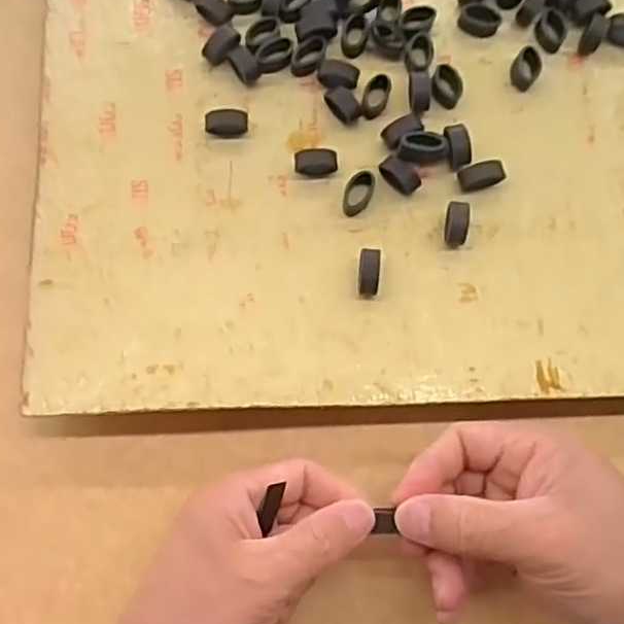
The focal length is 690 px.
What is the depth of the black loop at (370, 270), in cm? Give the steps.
Edges: (370, 248), (367, 298)
Real size ≈ 2.5 cm
Apparent size = sqrt((370 - 367)^2 + (298 - 248)^2) = 50 px
Distance = focal length * real size / apparent size = 690 * 2.5 / 50 = 34.5 cm
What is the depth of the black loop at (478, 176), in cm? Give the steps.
Edges: (458, 182), (504, 169)
Real size ≈ 2.4 cm
Apparent size = sqrt((504 - 458)^2 + (182 - 169)^2) = 48 px
Distance = focal length * real size / apparent size = 690 * 2.4 / 48 = 34.5 cm
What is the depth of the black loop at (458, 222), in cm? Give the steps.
Edges: (458, 201), (454, 249)
Real size ≈ 2.4 cm
Apparent size = sqrt((458 - 454)^2 + (249 - 201)^2) = 48 px
Distance = focal length * real size / apparent size = 690 * 2.4 / 48 = 34.5 cm
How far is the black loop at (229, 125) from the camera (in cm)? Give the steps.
Edges: (204, 123), (248, 123)
Real size ≈ 2.3 cm
Apparent size = 248 - 204 = 44 px
Distance = focal length * real size / apparent size = 690 * 2.3 / 44 = 36.1 cm
